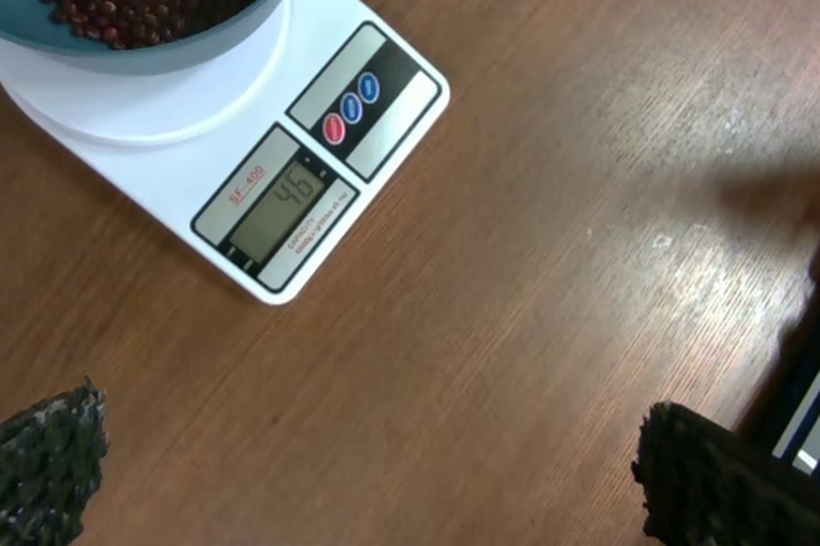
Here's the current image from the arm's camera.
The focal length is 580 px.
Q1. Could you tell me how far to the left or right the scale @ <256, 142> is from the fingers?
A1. left 2.4 inches

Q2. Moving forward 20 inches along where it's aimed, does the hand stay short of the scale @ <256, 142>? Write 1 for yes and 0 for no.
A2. 0

